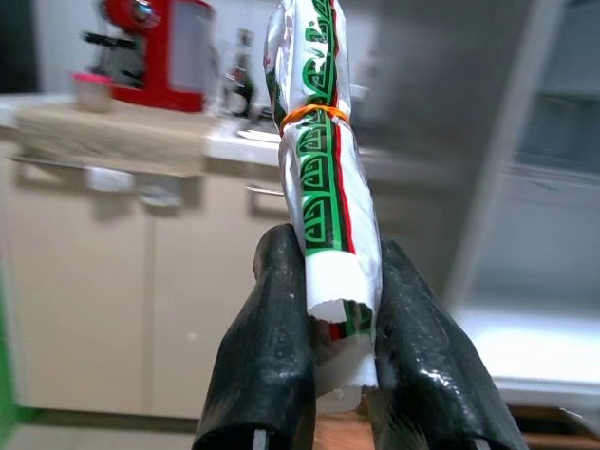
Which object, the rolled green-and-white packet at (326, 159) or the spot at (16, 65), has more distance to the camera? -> spot at (16, 65)
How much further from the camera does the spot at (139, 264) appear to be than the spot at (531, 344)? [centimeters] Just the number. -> 31.5
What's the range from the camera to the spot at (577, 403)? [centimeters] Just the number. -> 40.2
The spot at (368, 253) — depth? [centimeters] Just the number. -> 6.9
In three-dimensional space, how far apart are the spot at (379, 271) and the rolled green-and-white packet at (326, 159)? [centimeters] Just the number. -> 2.7
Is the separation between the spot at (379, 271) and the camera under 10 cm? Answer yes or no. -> Yes.
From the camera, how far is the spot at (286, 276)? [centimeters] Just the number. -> 6.6
